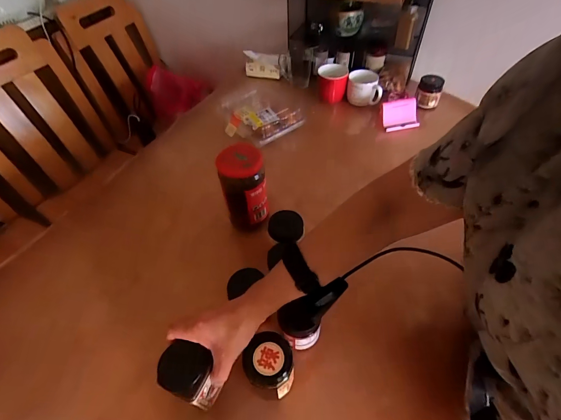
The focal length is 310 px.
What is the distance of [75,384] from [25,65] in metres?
1.082

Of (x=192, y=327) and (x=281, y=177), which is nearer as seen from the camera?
(x=192, y=327)

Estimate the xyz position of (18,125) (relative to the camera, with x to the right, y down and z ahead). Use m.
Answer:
(-0.891, -0.287, 1.053)

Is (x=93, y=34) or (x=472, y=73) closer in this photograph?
(x=472, y=73)

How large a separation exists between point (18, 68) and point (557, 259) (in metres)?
1.415

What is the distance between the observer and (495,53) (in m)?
0.903

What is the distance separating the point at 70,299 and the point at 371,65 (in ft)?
3.425

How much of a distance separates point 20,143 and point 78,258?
724 millimetres

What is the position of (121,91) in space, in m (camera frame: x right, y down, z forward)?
(-0.662, -0.495, 1.293)

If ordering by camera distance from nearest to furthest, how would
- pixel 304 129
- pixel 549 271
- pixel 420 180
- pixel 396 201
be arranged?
pixel 549 271
pixel 420 180
pixel 396 201
pixel 304 129

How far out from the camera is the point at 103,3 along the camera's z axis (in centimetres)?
126.7

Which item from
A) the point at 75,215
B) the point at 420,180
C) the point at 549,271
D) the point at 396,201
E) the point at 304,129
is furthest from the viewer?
the point at 304,129

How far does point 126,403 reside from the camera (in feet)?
1.483

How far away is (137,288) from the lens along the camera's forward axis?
567 mm

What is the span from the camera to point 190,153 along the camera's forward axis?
2.817 feet

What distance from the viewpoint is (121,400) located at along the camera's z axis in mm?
453

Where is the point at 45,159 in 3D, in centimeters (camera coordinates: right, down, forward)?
(-86.9, -18.7, 115.0)

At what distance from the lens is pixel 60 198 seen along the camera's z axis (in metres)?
1.154

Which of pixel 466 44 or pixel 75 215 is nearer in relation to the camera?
pixel 75 215

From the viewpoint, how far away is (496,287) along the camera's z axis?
0.263 m

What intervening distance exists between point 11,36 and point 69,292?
924mm

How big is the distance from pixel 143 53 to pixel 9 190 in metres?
0.796

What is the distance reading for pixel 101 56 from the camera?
1.230 meters
